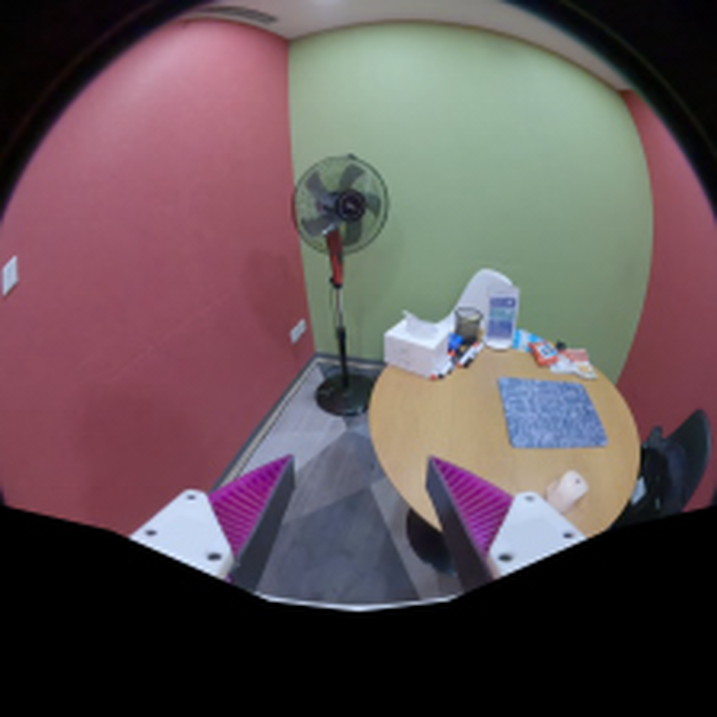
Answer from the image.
Estimate, in the real 3D scene, the distance from the point at (190,430) to the fan at pixel (337,212).
A: 2 ft
B: 1 ft
C: 6 ft
D: 4 ft
D
The fan at pixel (337,212) nearer to the lens than the floor at pixel (321,481)?
A: No
B: Yes
B
Now find how far the point at (132,296) is from the floor at pixel (321,481).
A: 8 ft
B: 4 ft
B
How far away does the point at (190,430) sit from the point where this was shot?
A: 9 ft
B: 3 ft
C: 6 ft
D: 2 ft
B
Is distance camera to the point at (302,132) smaller than 2 ft?
A: Yes
B: No
B
How far into the scene is the point at (132,296), counting from the camera?
A: 9 ft
B: 6 ft
C: 4 ft
D: 2 ft
D
